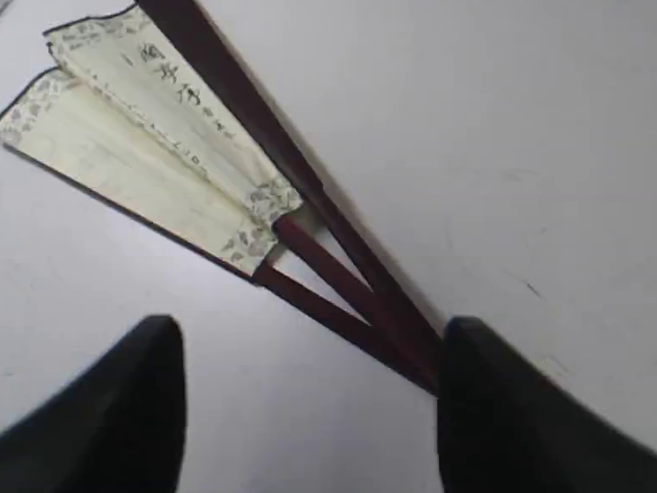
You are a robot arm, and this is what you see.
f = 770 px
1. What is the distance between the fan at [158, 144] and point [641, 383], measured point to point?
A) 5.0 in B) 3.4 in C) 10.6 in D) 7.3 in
C
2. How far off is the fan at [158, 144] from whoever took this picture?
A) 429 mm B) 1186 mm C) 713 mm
A
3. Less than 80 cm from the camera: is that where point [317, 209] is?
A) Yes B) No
A
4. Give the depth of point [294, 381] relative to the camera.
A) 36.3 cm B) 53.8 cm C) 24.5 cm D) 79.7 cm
A
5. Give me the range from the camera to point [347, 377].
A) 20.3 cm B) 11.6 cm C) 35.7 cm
C
